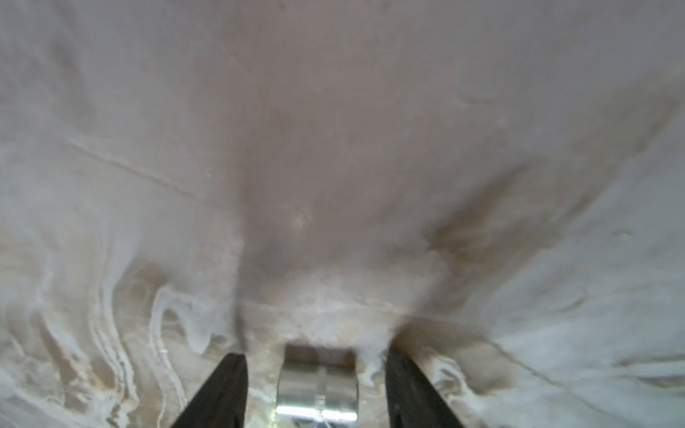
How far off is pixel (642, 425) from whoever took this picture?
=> 0.115 meters
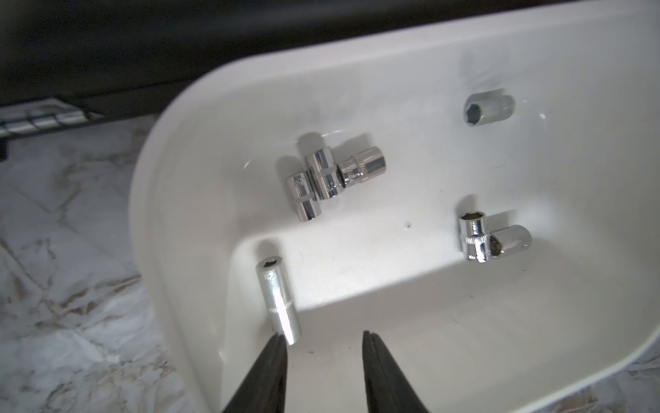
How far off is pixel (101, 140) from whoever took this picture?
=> 0.118 meters
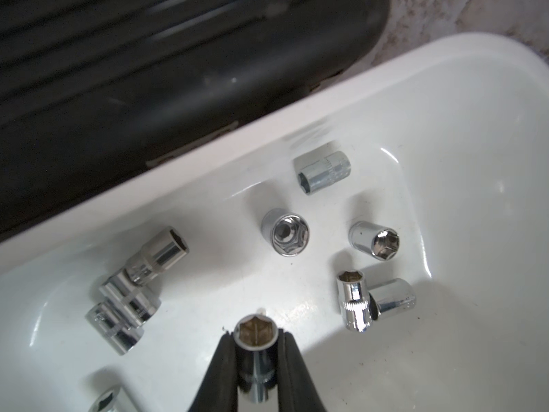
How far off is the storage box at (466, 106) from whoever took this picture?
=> 0.084 meters
